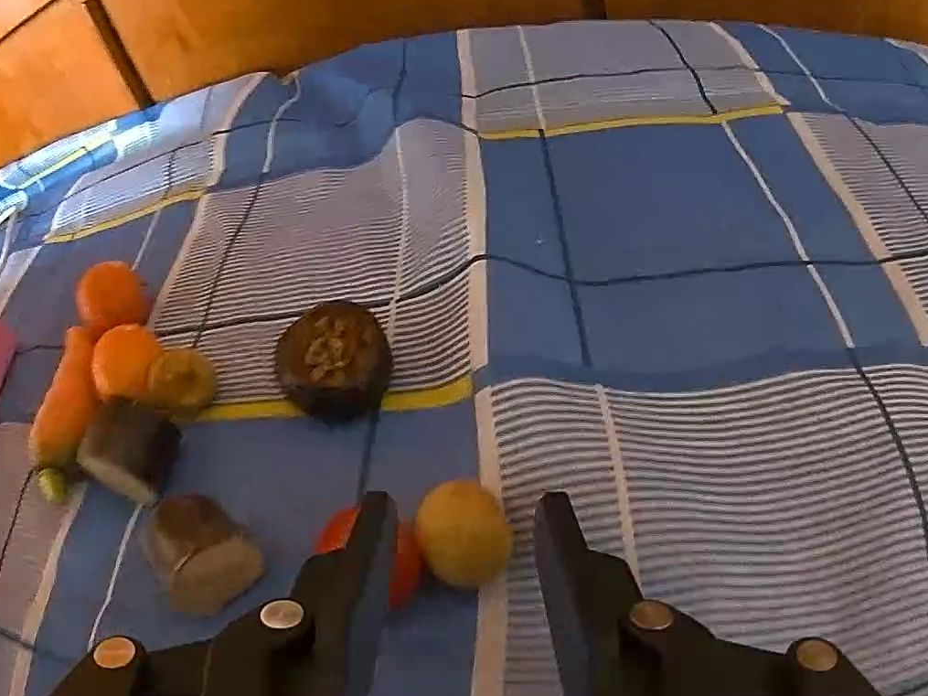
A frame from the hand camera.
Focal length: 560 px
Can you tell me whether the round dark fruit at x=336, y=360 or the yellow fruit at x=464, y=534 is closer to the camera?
yellow fruit
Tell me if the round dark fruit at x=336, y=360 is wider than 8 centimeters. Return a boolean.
False
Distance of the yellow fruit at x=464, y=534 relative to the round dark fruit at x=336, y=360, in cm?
7.5
